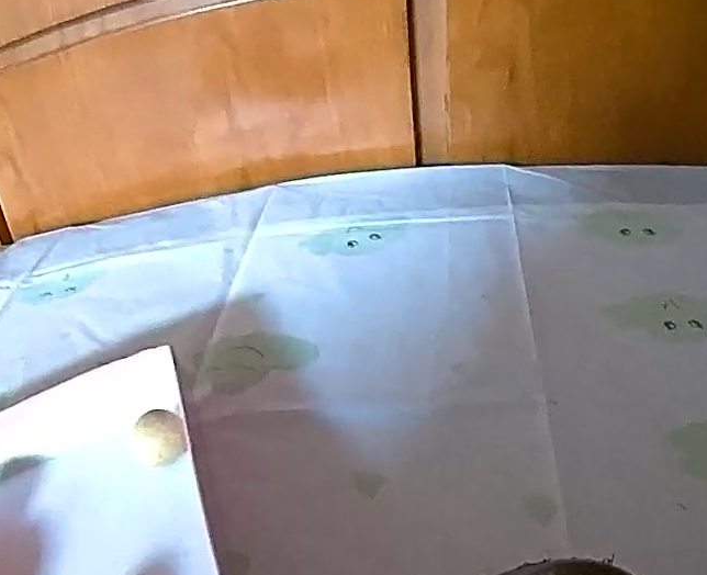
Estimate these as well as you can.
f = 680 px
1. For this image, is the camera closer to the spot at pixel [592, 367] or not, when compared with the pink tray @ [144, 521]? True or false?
False
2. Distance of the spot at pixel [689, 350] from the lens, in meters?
Around 0.287 m
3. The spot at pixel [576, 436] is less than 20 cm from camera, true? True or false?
False
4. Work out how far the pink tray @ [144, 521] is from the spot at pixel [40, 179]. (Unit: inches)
Around 15.0 in
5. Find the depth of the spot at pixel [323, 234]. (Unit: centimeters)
Around 41.7 cm
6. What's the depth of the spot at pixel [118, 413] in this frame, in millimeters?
Around 290 mm
